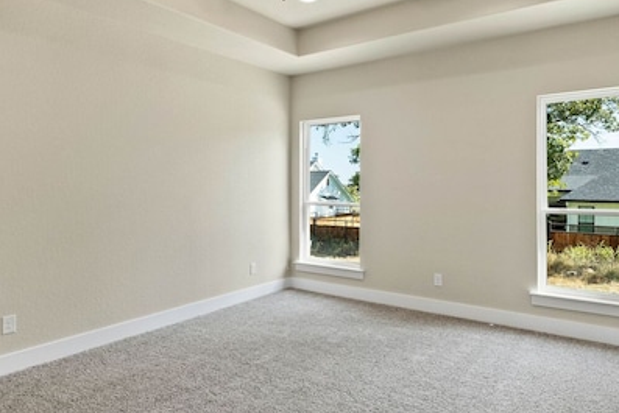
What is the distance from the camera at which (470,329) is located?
13.5ft

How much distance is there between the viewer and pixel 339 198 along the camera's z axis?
5.48 m

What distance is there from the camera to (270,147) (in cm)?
544

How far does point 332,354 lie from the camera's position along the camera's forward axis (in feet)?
11.7

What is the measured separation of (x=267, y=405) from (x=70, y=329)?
1832 millimetres

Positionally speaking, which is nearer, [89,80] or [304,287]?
[89,80]

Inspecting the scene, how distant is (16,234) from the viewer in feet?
10.9

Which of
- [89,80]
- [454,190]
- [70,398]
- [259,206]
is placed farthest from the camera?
[259,206]

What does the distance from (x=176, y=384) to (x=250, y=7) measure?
10.4 ft

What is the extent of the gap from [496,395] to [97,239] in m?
3.15

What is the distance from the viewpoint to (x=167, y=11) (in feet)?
11.8

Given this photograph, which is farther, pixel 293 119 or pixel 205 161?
pixel 293 119

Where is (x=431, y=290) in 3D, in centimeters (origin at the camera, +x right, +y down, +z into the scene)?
(124, 85, 467)

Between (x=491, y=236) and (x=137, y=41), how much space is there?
361cm

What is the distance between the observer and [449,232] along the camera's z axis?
4.52 m

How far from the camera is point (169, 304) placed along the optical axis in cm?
437

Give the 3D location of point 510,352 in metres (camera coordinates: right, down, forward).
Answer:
(1.55, 1.12, 3.53)

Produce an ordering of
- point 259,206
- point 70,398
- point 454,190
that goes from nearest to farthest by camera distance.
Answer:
point 70,398 → point 454,190 → point 259,206

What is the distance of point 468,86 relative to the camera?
434cm

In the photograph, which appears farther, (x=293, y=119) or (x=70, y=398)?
(x=293, y=119)

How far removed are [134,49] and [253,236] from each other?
2.28m

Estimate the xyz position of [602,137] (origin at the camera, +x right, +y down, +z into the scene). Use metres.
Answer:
(2.45, -0.57, 3.77)

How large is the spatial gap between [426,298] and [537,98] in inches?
85.3
